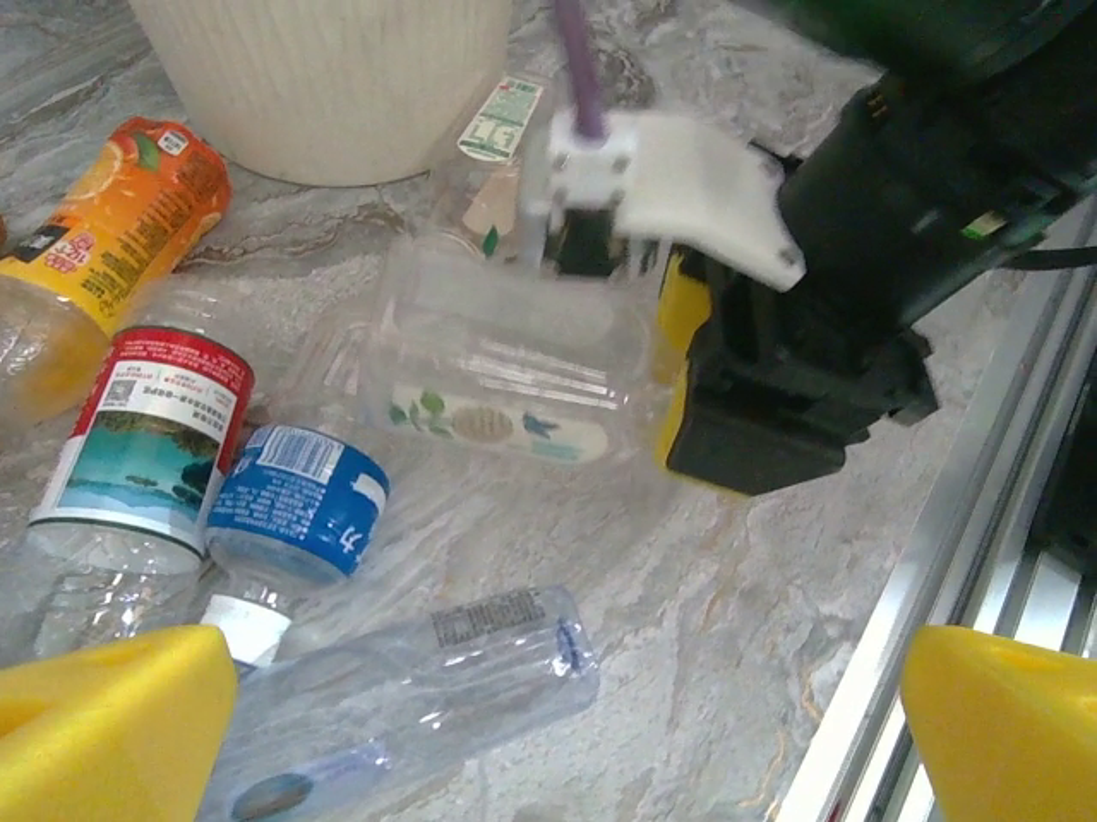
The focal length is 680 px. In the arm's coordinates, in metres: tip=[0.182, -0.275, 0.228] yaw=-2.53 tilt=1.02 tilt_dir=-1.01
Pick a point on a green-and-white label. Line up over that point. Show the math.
Green-and-white label: pixel (492, 136)
Spot straight below the gripper: (517, 780)
Error right in the image: about -0.029 m
Error up in the image: about 0.314 m
Image right, in the arm's axes = (cos(yaw), sin(yaw)) = (cos(-2.53), sin(-2.53)) = (-0.819, -0.574)
Image up, in the arm's axes = (-sin(yaw), cos(yaw)) = (0.574, -0.819)
Move = error right * image right + error up * image up = -0.029 * (-0.819, -0.574) + 0.314 * (0.574, -0.819) = (0.204, -0.241) m
Goal = tip + move = (0.182, -0.275) + (0.204, -0.241) = (0.386, -0.516) m
Distance to move = sqrt(0.204^2 + (-0.241)^2) = 0.316 m
Already lined up (within 0.02 m)? 0.316 >= 0.02, so no
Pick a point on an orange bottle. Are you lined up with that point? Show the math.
Orange bottle: pixel (155, 192)
Spot straight below the gripper: (517, 780)
Error right in the image: about -0.200 m
Error up in the image: about 0.257 m
Image right, in the arm's axes = (cos(yaw), sin(yaw)) = (cos(-2.53), sin(-2.53)) = (-0.819, -0.574)
Image up, in the arm's axes = (-sin(yaw), cos(yaw)) = (0.574, -0.819)
Move = error right * image right + error up * image up = -0.200 * (-0.819, -0.574) + 0.257 * (0.574, -0.819) = (0.311, -0.096) m
Goal = tip + move = (0.182, -0.275) + (0.311, -0.096) = (0.493, -0.371) m
Distance to move = sqrt(0.311^2 + (-0.096)^2) = 0.325 m
Lined up (within 0.02 m)? 0.325 >= 0.02, so no
